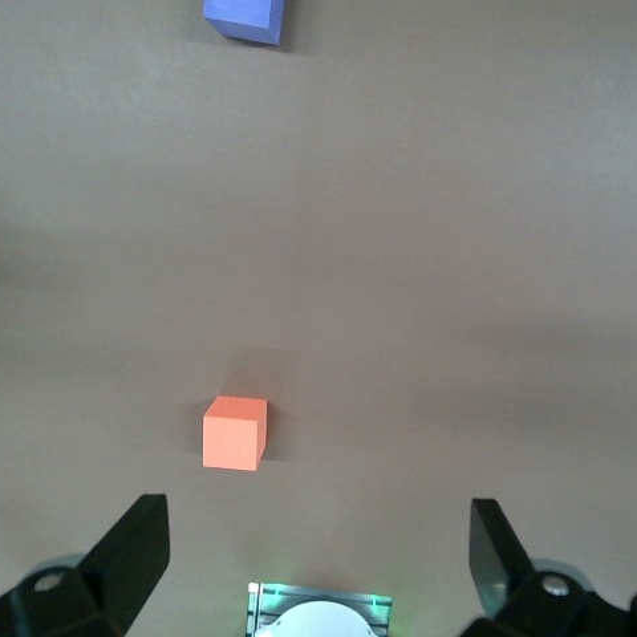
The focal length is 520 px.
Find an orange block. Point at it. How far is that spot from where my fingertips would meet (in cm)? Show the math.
Where the fingertips would meet: pixel (323, 507), depth ≈ 16.4 cm
Orange block: pixel (235, 434), depth ≈ 57.3 cm
Forward = object depth - fingertip depth = 57.3 - 16.4 = 40.9 cm
Right of the fingertips ≈ -12.6 cm
Down from the fingertips ≈ 6.8 cm
Straight-line distance = √(forward² + right² + down²) = √(40.9² + (-12.6)² + 6.8²) = 43.3 cm
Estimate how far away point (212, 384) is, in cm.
61.9
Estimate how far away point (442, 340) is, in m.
0.604
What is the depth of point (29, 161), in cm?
55.1
